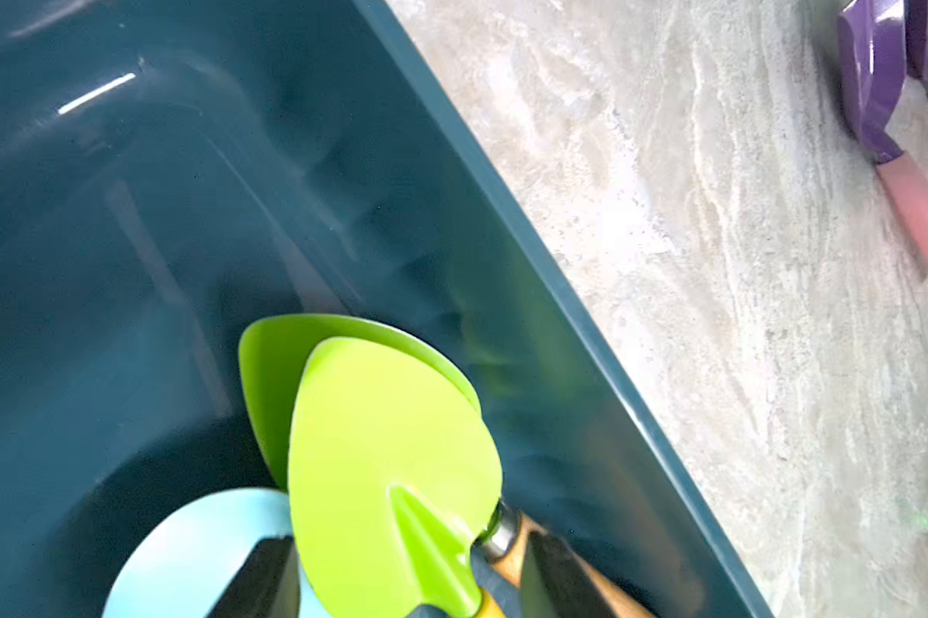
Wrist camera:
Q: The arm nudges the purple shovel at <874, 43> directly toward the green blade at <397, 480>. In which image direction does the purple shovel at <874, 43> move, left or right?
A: left
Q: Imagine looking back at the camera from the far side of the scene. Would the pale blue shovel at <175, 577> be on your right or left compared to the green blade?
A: right
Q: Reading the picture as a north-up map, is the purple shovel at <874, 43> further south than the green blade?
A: no
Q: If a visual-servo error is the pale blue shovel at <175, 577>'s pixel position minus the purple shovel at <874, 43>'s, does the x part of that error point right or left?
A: left
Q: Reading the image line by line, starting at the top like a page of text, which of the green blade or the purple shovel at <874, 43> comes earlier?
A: the purple shovel
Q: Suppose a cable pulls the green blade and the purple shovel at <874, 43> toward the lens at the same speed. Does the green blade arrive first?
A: yes
